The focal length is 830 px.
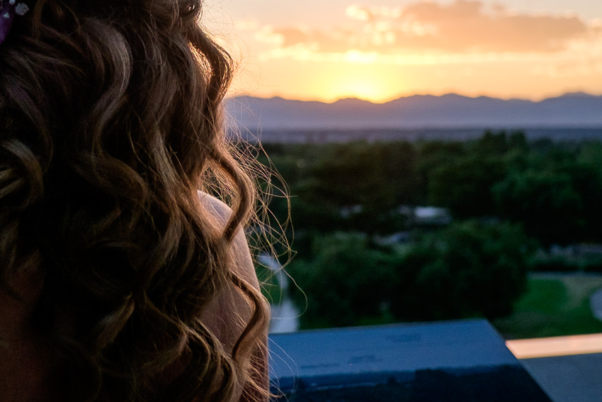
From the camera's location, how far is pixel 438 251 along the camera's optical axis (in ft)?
59.8

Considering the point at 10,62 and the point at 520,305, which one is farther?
the point at 520,305

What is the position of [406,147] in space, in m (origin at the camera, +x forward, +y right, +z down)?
(20.38, 2.42, -1.32)

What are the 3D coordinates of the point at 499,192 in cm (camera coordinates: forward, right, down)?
(1913, 418, -25)

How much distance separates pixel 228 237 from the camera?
1.13m

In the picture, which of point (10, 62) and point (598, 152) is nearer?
point (10, 62)

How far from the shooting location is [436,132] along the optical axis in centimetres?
2508

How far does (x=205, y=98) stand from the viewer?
43.7 inches

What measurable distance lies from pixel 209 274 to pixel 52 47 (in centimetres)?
35

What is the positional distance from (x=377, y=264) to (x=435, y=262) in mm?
1213

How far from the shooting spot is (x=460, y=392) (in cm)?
199

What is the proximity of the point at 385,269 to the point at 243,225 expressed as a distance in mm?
16533

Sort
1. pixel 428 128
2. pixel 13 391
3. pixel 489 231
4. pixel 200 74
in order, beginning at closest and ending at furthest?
pixel 13 391
pixel 200 74
pixel 489 231
pixel 428 128

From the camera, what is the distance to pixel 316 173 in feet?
64.2

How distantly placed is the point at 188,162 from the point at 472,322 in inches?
53.7

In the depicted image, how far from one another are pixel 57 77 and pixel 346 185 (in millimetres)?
18581

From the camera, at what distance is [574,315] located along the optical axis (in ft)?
64.7

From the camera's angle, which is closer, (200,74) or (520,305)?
(200,74)

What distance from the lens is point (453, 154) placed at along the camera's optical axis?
20.5m

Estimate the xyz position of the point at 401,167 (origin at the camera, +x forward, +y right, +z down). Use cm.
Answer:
(2006, 226, -82)

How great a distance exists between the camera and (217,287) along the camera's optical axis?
1.09 meters

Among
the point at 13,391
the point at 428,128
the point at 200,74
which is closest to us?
the point at 13,391

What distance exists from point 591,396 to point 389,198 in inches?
692
